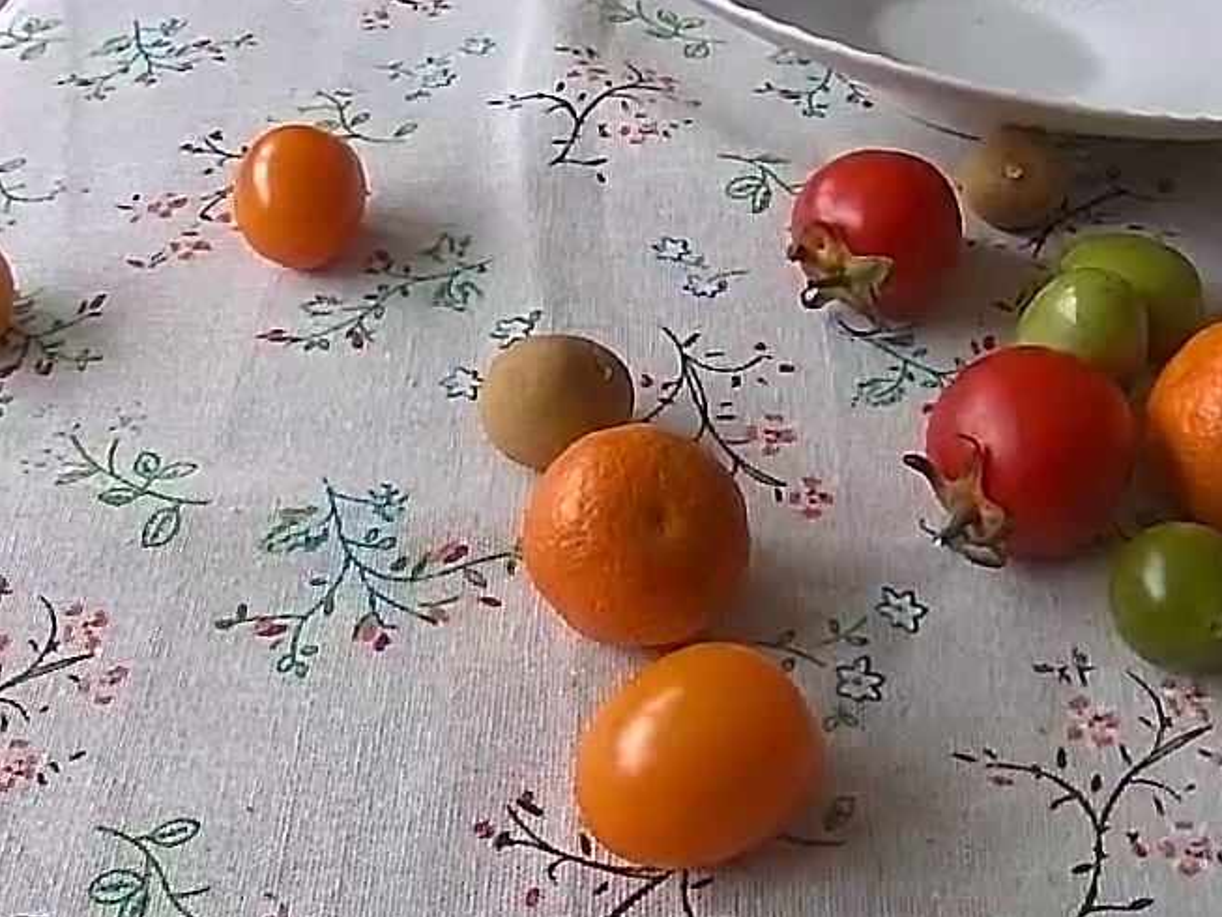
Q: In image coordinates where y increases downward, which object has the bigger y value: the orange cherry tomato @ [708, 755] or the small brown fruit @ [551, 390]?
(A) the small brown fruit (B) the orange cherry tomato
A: (B)
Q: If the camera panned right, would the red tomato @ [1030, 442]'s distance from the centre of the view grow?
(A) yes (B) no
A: (B)
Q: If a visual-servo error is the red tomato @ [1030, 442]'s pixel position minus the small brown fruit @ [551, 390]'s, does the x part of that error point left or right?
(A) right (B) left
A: (A)
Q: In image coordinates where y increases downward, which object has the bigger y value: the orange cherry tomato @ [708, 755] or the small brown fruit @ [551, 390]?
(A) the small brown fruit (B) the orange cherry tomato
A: (B)
